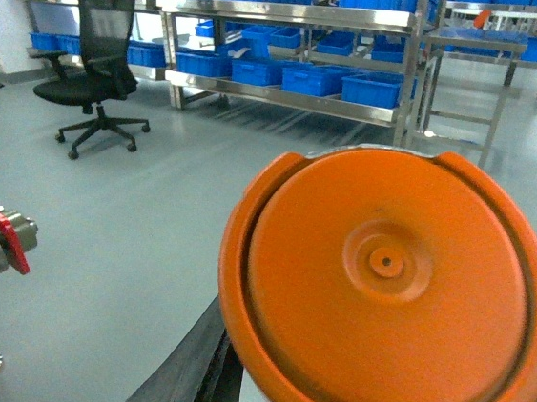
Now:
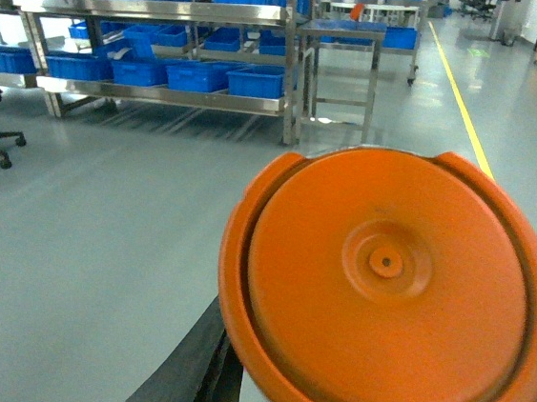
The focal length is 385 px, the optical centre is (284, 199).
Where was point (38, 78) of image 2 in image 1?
[167, 72]
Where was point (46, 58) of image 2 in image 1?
[176, 54]
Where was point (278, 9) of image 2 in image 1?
[406, 15]
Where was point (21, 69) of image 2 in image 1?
[154, 62]
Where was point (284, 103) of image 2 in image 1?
[398, 114]
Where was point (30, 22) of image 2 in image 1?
[167, 21]
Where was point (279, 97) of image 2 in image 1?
[394, 107]
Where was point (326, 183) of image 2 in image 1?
moved
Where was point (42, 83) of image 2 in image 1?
[169, 76]
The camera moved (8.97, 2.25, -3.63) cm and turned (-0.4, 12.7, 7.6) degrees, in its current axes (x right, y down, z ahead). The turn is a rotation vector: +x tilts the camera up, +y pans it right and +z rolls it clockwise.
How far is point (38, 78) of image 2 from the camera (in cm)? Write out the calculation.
Same point in image 1: (167, 72)
Lens distortion: small
Corrected for the turn = (167, 72) rotated by (0.4, -12.7, -7.6) degrees = (46, 80)
Parallax in x = 46 - 38 = 8 px, too small to triangulate
Depth: about 274.9 cm
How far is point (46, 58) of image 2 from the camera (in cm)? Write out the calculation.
Same point in image 1: (176, 54)
Lens distortion: small
Corrected for the turn = (176, 54) rotated by (0.4, -12.7, -7.6) degrees = (55, 59)
Parallax in x = 55 - 46 = 9 px, too small to triangulate
Depth: about 270.0 cm
